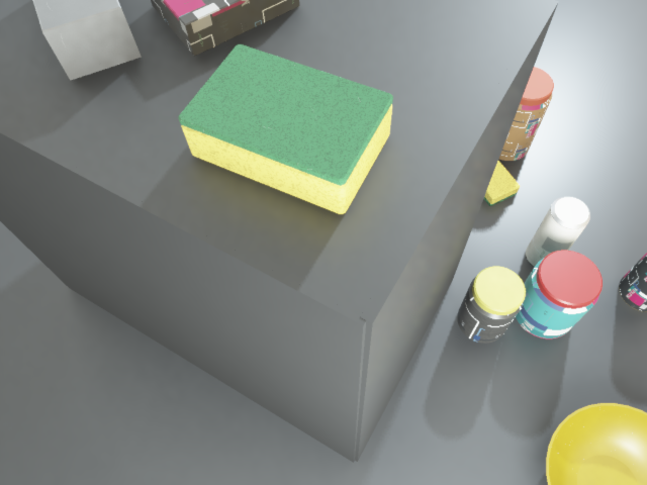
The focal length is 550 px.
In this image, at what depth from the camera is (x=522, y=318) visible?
801mm

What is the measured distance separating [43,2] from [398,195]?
27.8 cm

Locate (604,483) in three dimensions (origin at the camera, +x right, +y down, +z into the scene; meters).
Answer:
(0.359, 0.309, 0.707)

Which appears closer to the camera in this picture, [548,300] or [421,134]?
[421,134]

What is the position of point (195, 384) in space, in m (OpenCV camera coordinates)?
(-0.184, 0.204, 0.794)

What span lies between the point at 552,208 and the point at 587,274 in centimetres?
10.2

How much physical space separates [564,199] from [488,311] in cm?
19.9

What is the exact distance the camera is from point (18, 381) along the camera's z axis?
0.806m

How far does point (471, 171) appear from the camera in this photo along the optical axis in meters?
0.408

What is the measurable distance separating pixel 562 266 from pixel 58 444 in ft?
2.380

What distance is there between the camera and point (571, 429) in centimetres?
71.6

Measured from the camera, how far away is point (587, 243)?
2.903 ft

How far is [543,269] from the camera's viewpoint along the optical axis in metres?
0.731

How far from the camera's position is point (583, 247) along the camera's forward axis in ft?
2.892

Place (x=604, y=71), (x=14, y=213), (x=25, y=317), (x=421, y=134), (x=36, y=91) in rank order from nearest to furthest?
(x=421, y=134), (x=36, y=91), (x=14, y=213), (x=25, y=317), (x=604, y=71)

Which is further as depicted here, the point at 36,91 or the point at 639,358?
the point at 639,358

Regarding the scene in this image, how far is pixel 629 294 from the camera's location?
813 mm
